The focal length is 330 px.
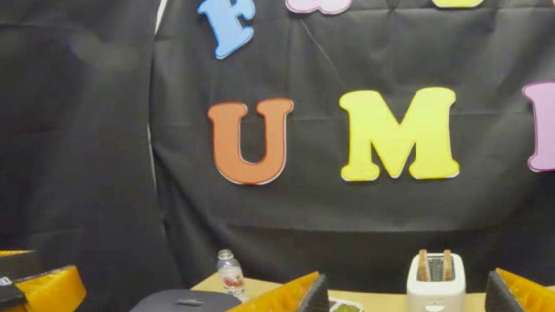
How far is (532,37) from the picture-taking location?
715 millimetres

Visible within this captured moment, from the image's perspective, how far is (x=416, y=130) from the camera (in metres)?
0.876

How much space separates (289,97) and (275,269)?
2.105 ft

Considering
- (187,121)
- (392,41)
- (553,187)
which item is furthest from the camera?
(187,121)

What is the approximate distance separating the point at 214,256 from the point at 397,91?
0.907 m

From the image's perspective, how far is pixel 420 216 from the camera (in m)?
0.850

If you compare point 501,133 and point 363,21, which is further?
point 363,21

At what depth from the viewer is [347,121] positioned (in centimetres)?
96.2

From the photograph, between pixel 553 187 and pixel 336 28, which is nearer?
pixel 553 187

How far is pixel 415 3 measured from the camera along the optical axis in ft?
2.903

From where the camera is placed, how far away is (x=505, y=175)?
0.744m

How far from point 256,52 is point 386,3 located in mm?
474

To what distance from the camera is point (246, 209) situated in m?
1.056

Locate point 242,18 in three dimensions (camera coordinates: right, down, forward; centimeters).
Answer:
(-16.6, -54.6, 106.9)

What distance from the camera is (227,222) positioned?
1080 millimetres

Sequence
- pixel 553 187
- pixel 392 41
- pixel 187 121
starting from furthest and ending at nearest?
pixel 187 121
pixel 392 41
pixel 553 187

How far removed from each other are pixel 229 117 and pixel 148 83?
347 millimetres

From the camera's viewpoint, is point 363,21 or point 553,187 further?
point 363,21

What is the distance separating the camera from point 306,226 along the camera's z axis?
986mm

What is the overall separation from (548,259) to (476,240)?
263mm

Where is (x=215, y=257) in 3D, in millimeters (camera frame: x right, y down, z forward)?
(-254, 409, 1125)

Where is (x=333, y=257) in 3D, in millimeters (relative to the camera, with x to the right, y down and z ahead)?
(157, 360, 952)

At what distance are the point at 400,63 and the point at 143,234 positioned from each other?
1.094 m
